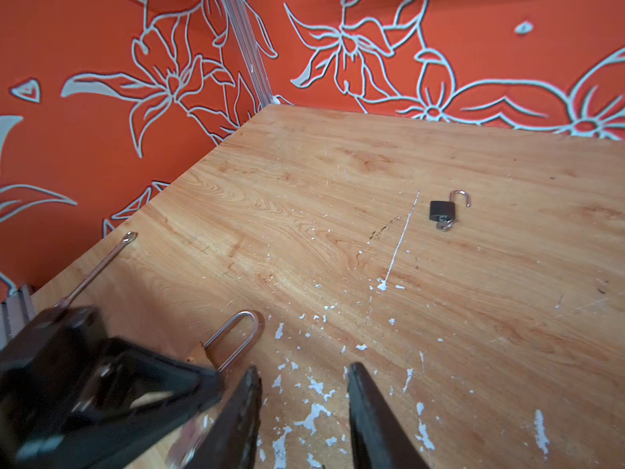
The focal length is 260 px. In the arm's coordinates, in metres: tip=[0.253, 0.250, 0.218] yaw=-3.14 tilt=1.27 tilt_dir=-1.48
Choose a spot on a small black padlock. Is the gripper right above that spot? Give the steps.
Small black padlock: pixel (442, 212)
Where the gripper would land: (365, 454)
Offset right in the picture ≈ 0.149 m
Offset up in the picture ≈ 0.240 m
Picture right, in the arm's axes = (cos(yaw), sin(yaw)) = (cos(-3.14), sin(-3.14)) = (-1.000, -0.002)
Picture up, in the arm's axes = (-sin(yaw), cos(yaw)) = (0.002, -1.000)
Move = offset right × picture right + offset up × picture up = 0.149 × (-1.000, -0.002) + 0.240 × (0.002, -1.000) = (-0.149, -0.240) m
Goal = tip + move = (0.253, 0.250) + (-0.149, -0.240) = (0.104, 0.010) m
Distance to move = √((-0.149)² + (-0.240)²) = 0.282 m
Lined up (within 0.02 m)? 0.282 ≥ 0.02, so no
